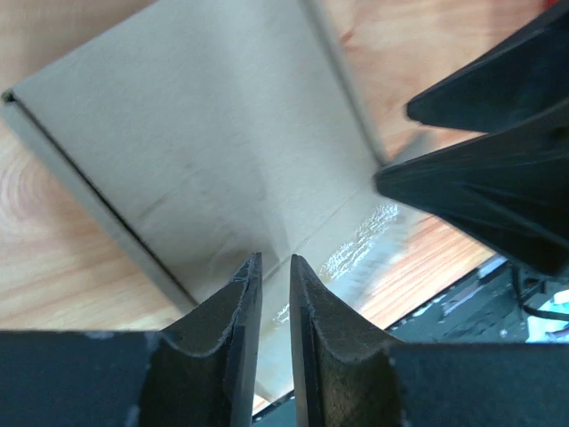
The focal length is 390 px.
Looking through the camera, pixel column 503, row 225 is about 156 millimetres away.
Looking through the camera, pixel column 128, row 132 is about 119 millimetres away.
Looking through the camera, pixel column 427, row 228 is about 300 millimetres away.
Looking through the camera, pixel column 505, row 251 is about 154 millimetres away.
